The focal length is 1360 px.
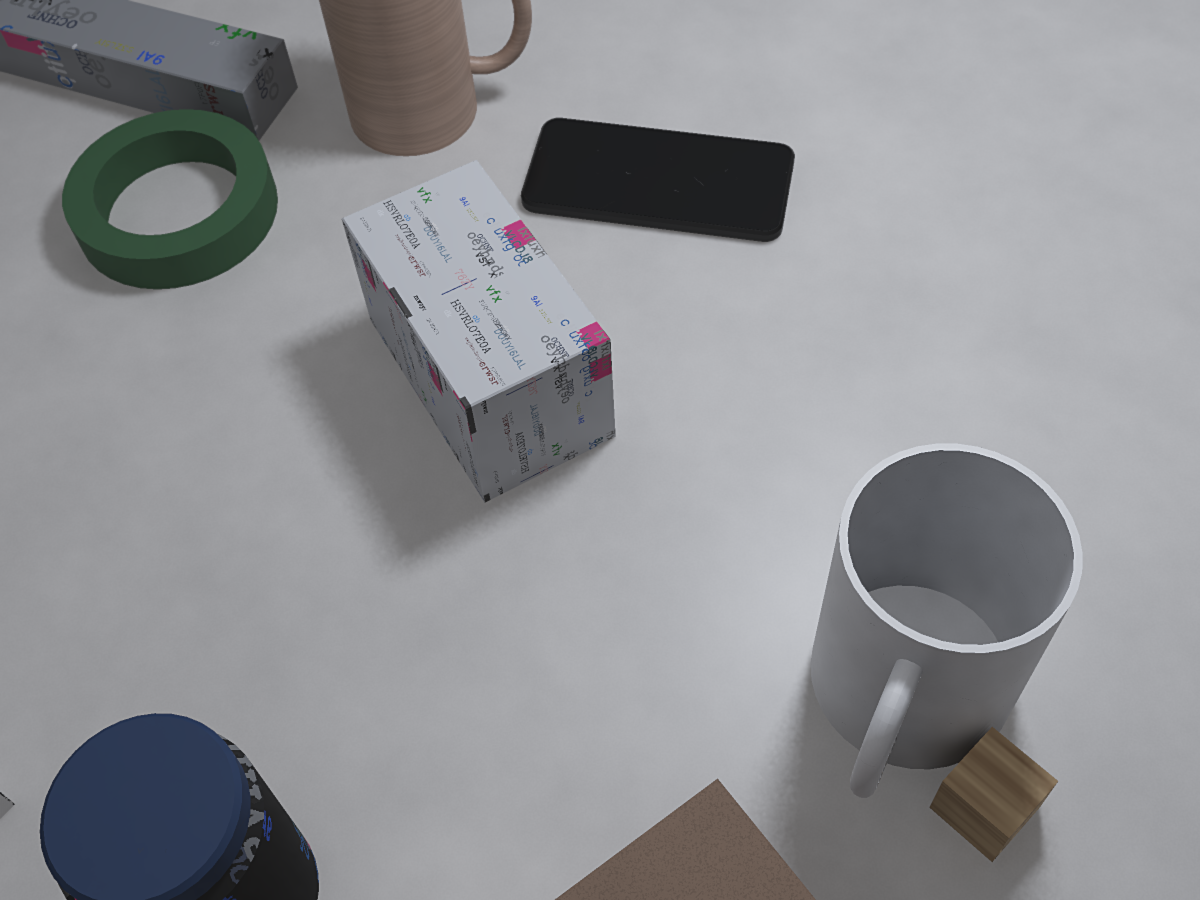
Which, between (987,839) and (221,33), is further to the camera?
(221,33)

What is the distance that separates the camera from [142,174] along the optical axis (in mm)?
760

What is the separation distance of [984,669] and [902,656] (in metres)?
0.028

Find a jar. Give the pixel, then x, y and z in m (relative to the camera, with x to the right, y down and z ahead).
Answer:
[170,820], at (-0.139, 0.120, 0.441)

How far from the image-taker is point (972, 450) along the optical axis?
507 mm

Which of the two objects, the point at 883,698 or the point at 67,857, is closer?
the point at 67,857

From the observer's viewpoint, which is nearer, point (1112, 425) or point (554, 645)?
point (554, 645)

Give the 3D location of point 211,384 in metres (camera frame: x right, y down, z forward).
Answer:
(-0.194, -0.033, 0.679)

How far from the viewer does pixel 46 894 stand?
54.4 cm

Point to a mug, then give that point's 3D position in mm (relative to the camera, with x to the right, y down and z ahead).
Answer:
(946, 581), at (149, 57, 588)

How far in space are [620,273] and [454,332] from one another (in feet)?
0.470

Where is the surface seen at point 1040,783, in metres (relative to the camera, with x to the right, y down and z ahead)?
(0.168, 0.127, 0.521)

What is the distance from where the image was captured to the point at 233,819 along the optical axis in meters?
0.442

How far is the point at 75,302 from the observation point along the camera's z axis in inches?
28.03

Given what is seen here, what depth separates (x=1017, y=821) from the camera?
1.685 ft

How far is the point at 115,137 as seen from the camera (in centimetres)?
74.4

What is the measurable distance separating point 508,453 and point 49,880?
0.257 m

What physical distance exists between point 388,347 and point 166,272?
0.414 feet

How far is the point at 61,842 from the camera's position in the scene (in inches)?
17.28
